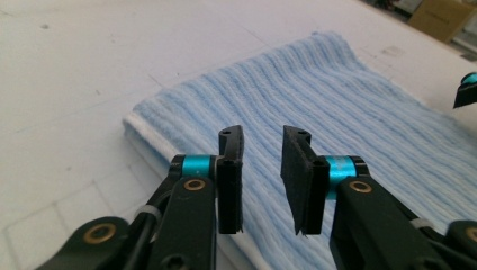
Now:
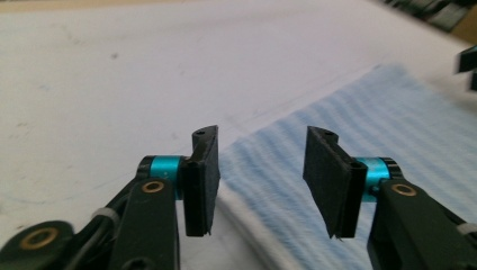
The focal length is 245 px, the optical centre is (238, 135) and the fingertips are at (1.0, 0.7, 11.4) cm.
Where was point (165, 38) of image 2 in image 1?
[99, 12]
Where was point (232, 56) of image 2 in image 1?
[165, 27]
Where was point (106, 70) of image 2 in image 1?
[35, 39]
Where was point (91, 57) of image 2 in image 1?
[19, 28]
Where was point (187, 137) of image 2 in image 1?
[109, 93]
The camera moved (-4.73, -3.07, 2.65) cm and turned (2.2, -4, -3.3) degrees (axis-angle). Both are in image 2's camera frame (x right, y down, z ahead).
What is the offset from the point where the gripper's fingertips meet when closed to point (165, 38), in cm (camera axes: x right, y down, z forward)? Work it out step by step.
Same point in image 1: (99, 12)
Lens distortion: small
Corrected for the turn = (99, 12) rotated by (-2.2, 4, 3.3) degrees = (130, 21)
Disparity in x = 130 - 165 = -35 px
Pixels from centre = 130 - 238 = -108 px
Depth = (focal length × move right - pixels from centre × move ahead) / disparity = (245 × (-4.73) - (-108) × 2.65) / (-35) = (-1158.85 - (-286.2)) / (-35) = -872.65 / (-35) = 24.9 cm
Right of the camera = (x - centre x) × depth / focal length = (165 - 238) × 24.9 / 245 = -7.4 cm
Down from the camera = (y - centre y) × depth / focal length = (38 - 135) × 24.9 / 245 = -9.9 cm
From the fingertips = (right, down, depth) - fingertips = (-7.4, -9.9, 24.9) - (1.0, 0.7, 11.4) = (-8.4, -10.6, 13.5) cm
Is that point where the fingertips would close? no
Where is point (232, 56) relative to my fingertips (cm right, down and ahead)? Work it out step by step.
Same point in image 1: (165, 27)
Lens distortion: small
Corrected for the turn = (165, 27) rotated by (-2.2, 4, 3.3) degrees = (190, 36)
Disparity in x = 190 - 232 = -42 px
Pixels from centre = 190 - 238 = -48 px
Depth = (focal length × move right - pixels from centre × move ahead) / disparity = (245 × (-4.73) - (-48) × 2.65) / (-42) = (-1158.85 - (-127.2)) / (-42) = -1031.65 / (-42) = 24.6 cm
Right of the camera = (x - centre x) × depth / focal length = (232 - 238) × 24.6 / 245 = -0.6 cm
Down from the camera = (y - centre y) × depth / focal length = (56 - 135) × 24.6 / 245 = -7.9 cm
From the fingertips = (right, down, depth) - fingertips = (-0.6, -7.9, 24.6) - (1.0, 0.7, 11.4) = (-1.6, -8.6, 13.2) cm
Is that point where the fingertips would close? no
